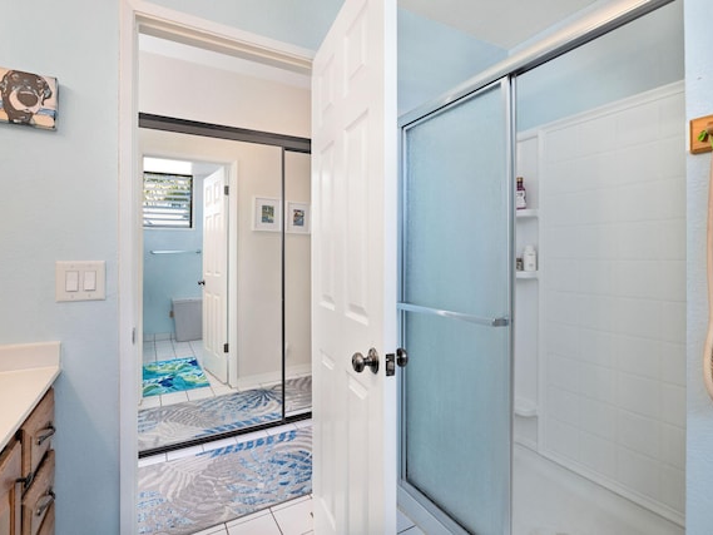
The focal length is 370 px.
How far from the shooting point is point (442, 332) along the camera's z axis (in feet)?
5.33

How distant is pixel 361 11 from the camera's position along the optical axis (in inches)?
41.8

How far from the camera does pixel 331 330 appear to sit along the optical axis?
136 cm

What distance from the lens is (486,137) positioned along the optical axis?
136 centimetres

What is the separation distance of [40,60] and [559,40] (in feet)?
5.32

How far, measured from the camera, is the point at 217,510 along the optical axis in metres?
1.73

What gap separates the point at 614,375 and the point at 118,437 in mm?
2173

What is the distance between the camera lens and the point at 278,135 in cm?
270

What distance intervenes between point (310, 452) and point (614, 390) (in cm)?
170

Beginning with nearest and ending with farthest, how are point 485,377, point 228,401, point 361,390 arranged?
point 361,390
point 485,377
point 228,401

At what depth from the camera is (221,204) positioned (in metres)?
3.14

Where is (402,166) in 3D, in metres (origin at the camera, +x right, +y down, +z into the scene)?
(0.23, -0.50, 1.82)

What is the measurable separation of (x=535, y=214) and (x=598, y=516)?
4.89 feet

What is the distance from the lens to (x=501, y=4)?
1.88 m

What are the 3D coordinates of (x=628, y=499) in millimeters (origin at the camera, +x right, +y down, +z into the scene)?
(1276, 1088, 1723)

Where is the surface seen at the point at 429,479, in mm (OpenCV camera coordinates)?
(333, 972, 1683)

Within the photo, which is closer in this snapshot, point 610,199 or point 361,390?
point 361,390

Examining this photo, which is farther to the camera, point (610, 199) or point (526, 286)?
point (526, 286)

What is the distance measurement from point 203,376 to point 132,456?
6.82ft

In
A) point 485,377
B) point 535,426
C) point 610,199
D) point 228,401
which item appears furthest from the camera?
point 228,401

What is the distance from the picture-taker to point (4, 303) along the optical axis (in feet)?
3.74

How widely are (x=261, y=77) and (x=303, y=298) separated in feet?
5.74

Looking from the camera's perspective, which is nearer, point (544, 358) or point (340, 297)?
point (340, 297)
